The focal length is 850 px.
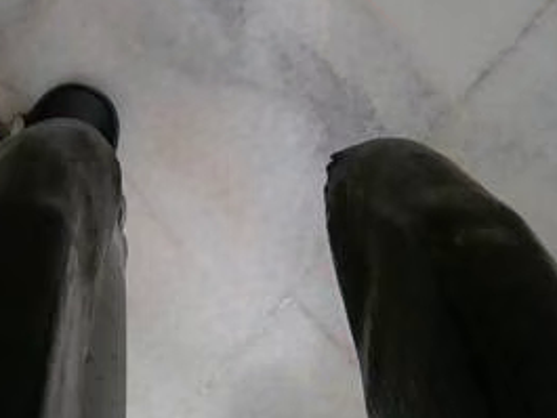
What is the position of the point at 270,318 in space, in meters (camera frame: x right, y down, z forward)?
(-0.009, 0.086, 0.694)

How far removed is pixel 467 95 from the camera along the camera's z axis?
0.679 metres

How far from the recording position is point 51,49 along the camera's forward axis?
0.612m

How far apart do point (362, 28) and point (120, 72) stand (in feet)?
0.618

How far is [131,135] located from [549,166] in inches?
13.15

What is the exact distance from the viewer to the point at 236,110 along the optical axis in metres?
0.649

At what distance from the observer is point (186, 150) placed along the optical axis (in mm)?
649

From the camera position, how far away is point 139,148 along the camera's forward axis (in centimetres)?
64.2

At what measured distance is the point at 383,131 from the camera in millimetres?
675

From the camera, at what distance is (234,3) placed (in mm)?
629

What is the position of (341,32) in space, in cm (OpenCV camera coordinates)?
(4.8, -13.6, 64.9)

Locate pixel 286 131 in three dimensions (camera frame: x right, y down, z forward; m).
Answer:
(0.005, -0.061, 0.660)

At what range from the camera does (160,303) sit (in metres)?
0.675

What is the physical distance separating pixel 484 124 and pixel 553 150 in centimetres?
6.2

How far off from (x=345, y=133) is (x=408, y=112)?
0.171 feet

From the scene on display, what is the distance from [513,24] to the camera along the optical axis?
67.2cm
